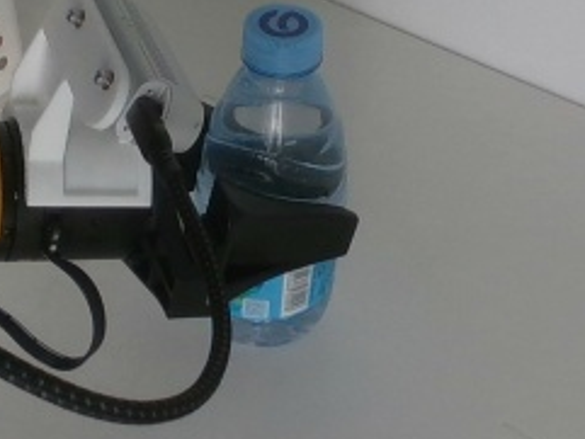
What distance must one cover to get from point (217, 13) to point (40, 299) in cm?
24.5

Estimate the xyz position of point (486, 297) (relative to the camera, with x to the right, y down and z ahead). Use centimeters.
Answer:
(9.7, 3.9, 55.9)

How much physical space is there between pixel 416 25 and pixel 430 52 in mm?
20

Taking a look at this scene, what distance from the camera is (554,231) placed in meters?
0.586

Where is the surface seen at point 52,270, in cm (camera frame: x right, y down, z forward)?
(-12.7, 2.7, 57.5)

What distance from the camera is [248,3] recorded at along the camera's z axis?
0.719m

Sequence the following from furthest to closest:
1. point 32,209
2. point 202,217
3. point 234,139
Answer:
point 234,139 → point 202,217 → point 32,209

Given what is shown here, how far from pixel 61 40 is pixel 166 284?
9.7 cm

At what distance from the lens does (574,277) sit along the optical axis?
566 mm

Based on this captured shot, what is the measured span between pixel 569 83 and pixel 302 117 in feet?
0.811

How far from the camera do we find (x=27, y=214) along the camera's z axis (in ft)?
1.330

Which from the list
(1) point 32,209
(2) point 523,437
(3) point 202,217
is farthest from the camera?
(2) point 523,437

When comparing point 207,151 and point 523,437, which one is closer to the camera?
point 207,151

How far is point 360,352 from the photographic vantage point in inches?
21.20

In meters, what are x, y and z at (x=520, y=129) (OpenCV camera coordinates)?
(0.131, -0.052, 0.637)

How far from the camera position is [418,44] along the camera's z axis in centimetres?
68.9

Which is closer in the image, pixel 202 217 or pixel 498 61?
pixel 202 217

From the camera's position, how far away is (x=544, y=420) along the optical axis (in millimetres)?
512

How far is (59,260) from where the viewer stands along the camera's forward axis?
1.398 ft

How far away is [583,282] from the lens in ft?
1.850

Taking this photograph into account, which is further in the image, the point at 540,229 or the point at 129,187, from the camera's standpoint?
the point at 540,229

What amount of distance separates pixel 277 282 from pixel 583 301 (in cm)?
17.0

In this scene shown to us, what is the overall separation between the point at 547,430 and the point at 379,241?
133mm
